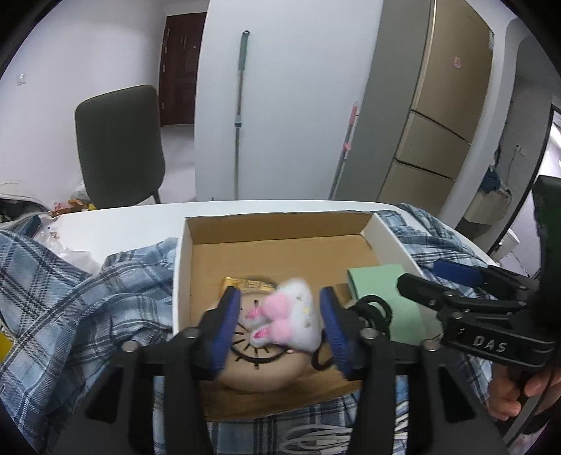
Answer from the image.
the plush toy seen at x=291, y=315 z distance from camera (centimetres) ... 12.5
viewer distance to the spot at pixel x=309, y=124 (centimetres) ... 114.5
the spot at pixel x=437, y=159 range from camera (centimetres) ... 82.5
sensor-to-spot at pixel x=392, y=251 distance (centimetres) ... 24.6
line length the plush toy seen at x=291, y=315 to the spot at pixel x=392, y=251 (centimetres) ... 18.4
